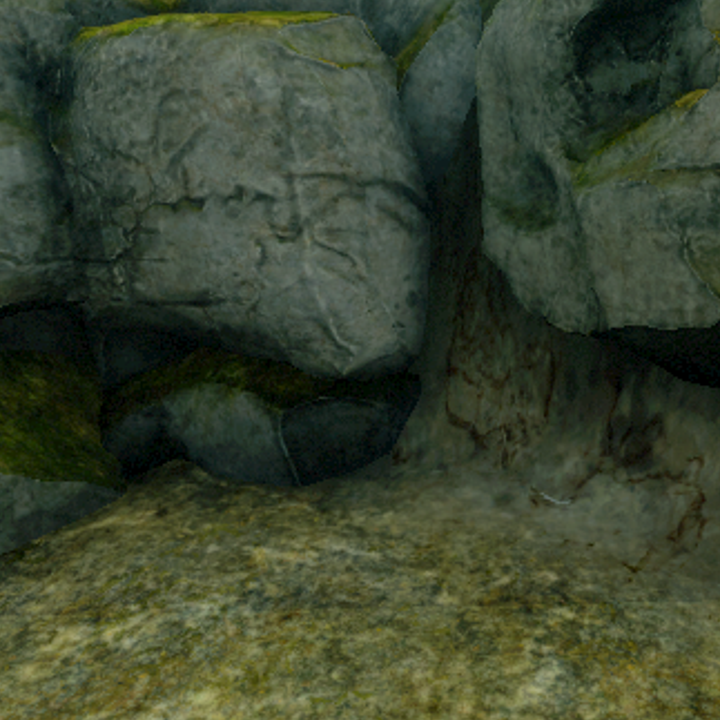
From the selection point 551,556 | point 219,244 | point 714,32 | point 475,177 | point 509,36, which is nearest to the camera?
point 714,32

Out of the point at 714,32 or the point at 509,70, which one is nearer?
the point at 714,32

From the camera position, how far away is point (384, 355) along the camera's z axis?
9.87m

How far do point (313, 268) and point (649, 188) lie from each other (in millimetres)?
4297

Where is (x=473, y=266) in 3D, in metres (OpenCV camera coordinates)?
(1.69, -1.35, 10.16)

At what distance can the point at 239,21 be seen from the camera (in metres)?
8.74

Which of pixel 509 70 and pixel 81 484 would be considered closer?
pixel 509 70

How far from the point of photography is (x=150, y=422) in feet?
34.6

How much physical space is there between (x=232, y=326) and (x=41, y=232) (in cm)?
261

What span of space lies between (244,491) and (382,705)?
174 inches

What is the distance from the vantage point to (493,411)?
970 cm

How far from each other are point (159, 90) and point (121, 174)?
50.9 inches

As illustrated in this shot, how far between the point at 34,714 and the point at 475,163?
8.19 m

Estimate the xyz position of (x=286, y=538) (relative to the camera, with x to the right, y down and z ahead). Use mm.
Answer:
(-800, 2067, 8433)

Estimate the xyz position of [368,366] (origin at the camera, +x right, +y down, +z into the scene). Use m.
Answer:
(0.18, 0.09, 9.87)

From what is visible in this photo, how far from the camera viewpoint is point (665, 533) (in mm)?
7546

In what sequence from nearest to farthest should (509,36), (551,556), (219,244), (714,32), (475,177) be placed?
(714,32) < (551,556) < (509,36) < (219,244) < (475,177)

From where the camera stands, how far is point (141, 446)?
10.5m

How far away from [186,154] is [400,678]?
6655 mm

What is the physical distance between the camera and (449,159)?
10308 millimetres

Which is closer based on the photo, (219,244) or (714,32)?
(714,32)

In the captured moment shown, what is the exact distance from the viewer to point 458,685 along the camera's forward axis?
5867 millimetres

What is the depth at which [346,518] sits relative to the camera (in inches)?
344
